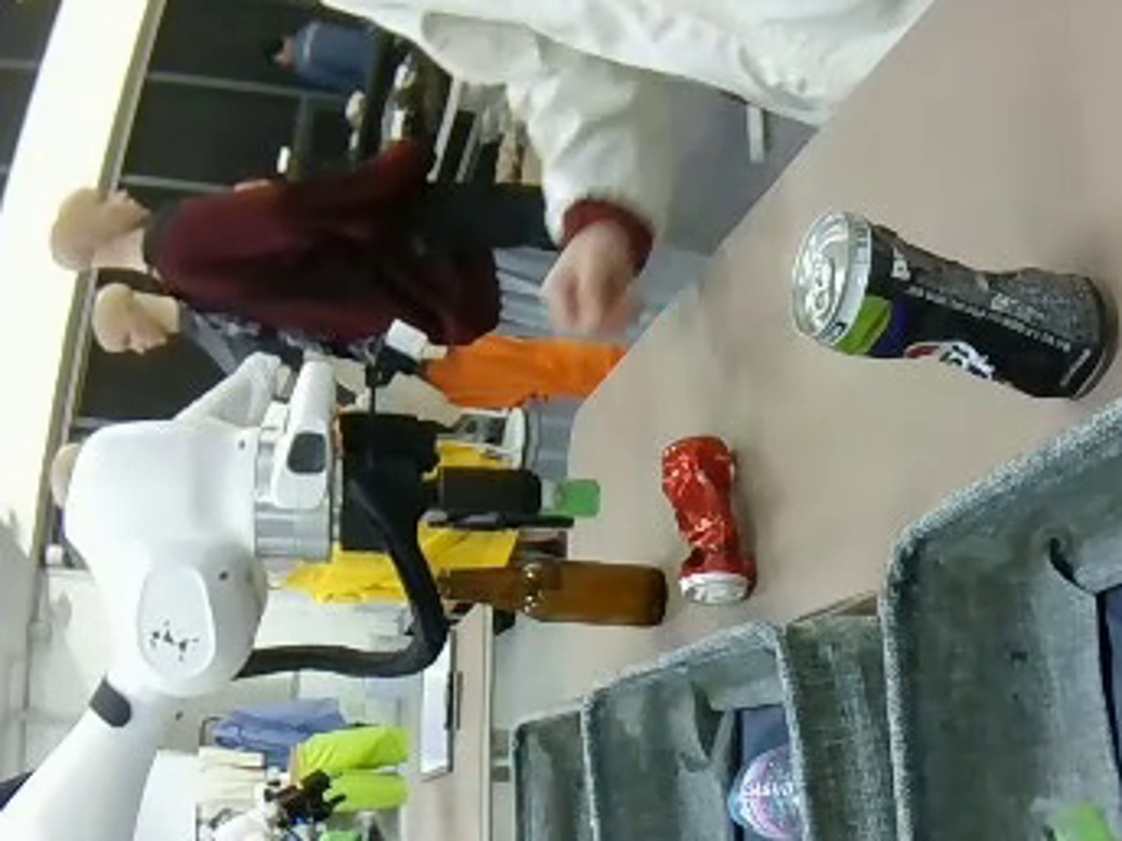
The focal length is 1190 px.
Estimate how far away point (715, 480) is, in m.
0.85
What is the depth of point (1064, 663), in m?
0.48
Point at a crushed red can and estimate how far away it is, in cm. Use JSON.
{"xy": [719, 575], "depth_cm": 82.4}
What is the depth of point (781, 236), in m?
0.82
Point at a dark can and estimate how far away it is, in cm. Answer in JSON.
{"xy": [1029, 330], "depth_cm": 47.1}
